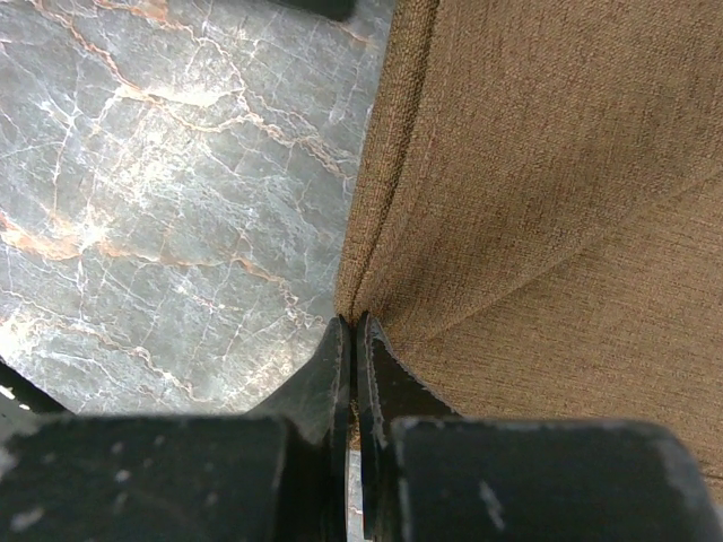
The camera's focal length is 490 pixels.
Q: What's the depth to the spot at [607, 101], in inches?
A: around 5.9in
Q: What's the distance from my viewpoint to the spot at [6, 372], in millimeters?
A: around 182mm
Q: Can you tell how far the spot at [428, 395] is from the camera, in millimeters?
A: around 87mm
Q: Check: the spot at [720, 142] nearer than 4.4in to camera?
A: no
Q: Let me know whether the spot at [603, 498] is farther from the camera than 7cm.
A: no
